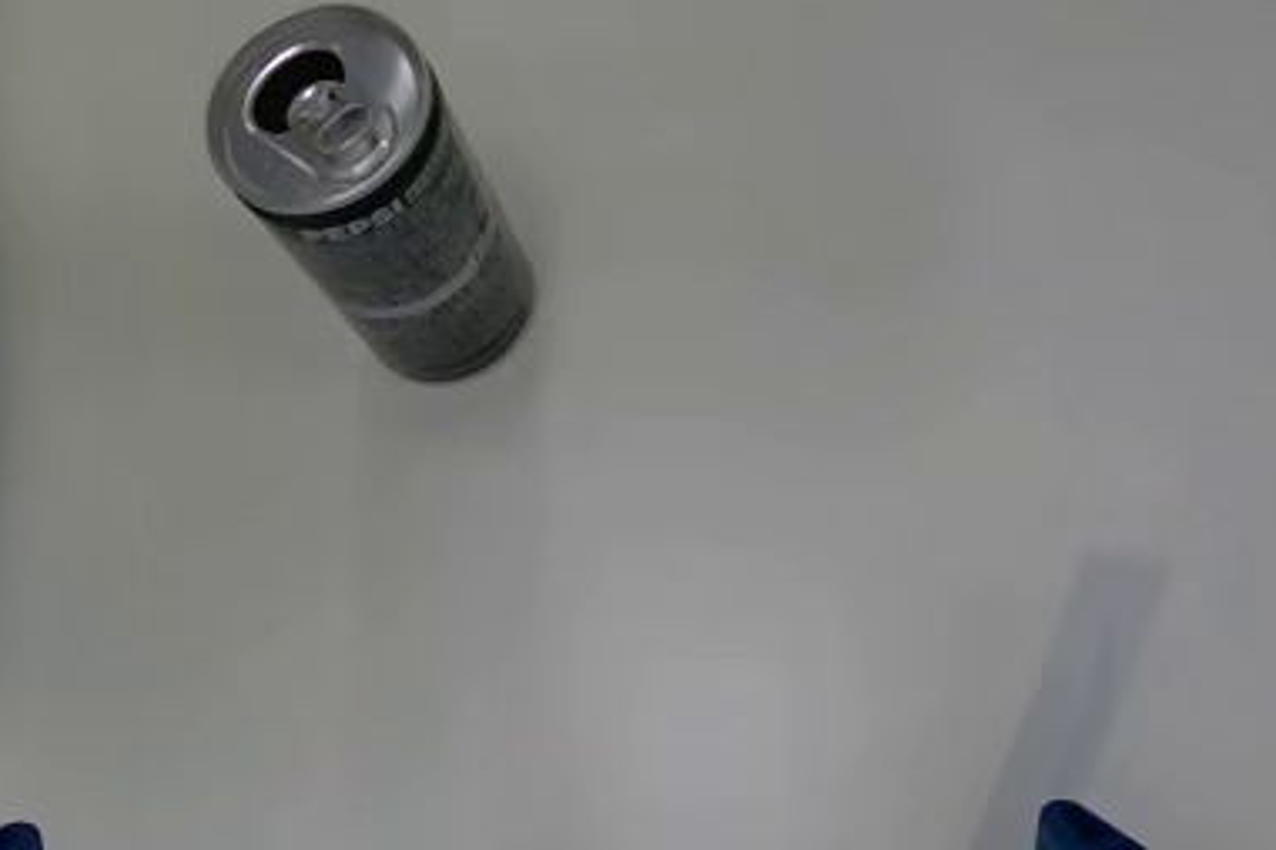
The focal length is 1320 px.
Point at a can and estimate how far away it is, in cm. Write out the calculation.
Location: (349, 145)
Edges: (297, 260), (456, 133)
Span in the image = sqrt((456 - 297)^2 + (260 - 133)^2) = 203 px
True span: about 4.7 cm
Depth = focal length * true span / span in the image = 1320 * 4.7 / 203 = 30.6 cm
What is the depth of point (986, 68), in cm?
37.1
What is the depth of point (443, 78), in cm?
40.8
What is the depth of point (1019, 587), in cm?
32.8
